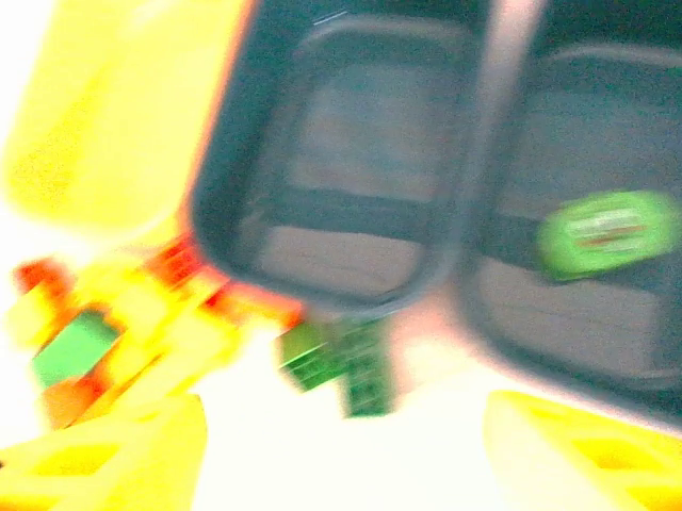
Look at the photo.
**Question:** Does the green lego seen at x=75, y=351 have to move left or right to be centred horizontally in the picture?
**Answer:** Right.

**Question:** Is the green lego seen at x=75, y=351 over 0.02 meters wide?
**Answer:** Yes.

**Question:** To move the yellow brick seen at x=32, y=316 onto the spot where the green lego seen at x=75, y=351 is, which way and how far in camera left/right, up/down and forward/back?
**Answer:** Right: 0.043 meters, down: 0.022 meters, back: 0.018 meters.

